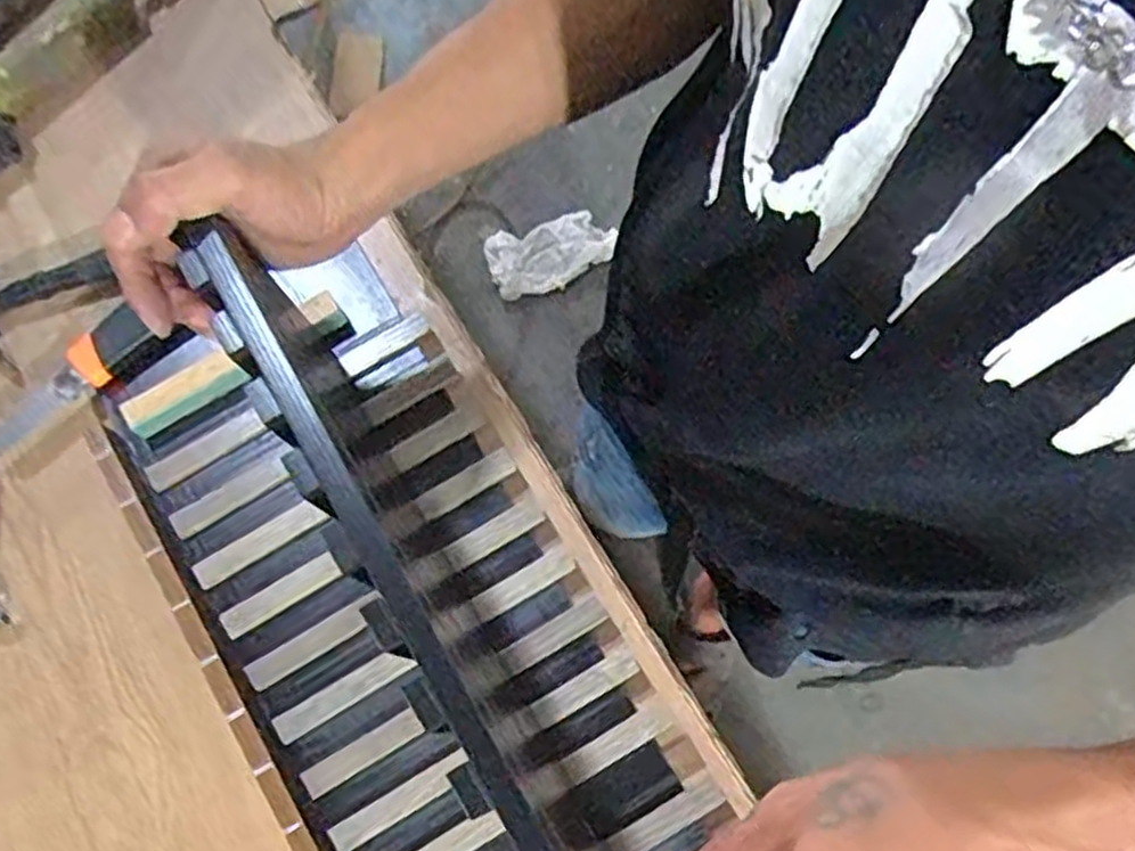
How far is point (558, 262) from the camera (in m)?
1.63
